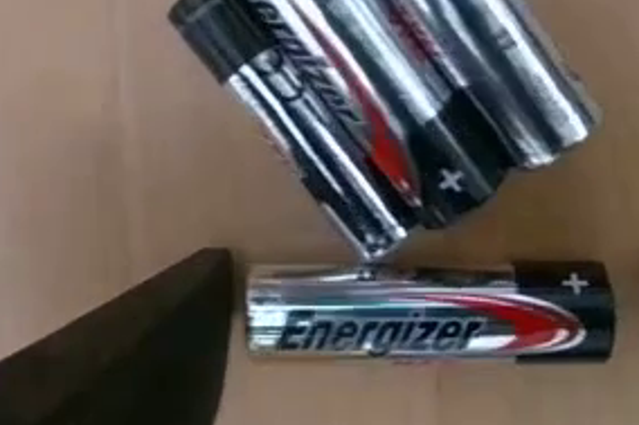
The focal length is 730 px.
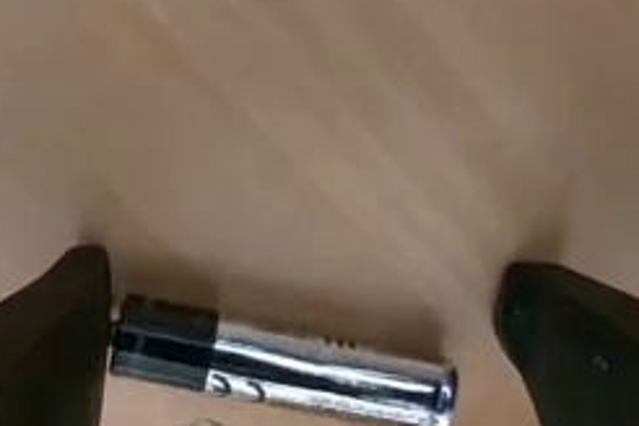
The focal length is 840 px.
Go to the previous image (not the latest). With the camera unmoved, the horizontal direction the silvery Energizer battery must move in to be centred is left.
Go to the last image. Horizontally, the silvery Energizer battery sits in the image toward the left.
